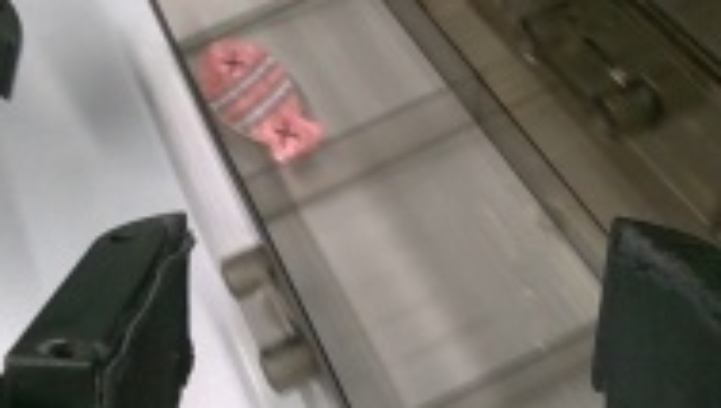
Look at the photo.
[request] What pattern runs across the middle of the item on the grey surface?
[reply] Light and dark stripes
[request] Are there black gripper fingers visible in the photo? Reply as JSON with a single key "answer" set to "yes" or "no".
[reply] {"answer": "yes"}
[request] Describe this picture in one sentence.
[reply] Seen between two black gripper fingers, a pinkish-red fish-shaped item lies on a greyish, glossy surface that looks like part of a drawer or cabinet, next to a white area.
[request] Looking at this photo, what's the depth of the point at (1, 192)?
[reply] I'd say 23.1 cm.
[request] Where along the depth axis is the point seen at (268, 318), counting from the camera?
[reply] Roughly 17.8 cm.
[request] Which one's further back, the point at (394, 261) or the point at (383, 24)?
[reply] Probably the point at (383, 24).
[request] Any idea how far the point seen at (268, 318) is from the point at (356, 383)?
[reply] Estimated: 2.5 cm.
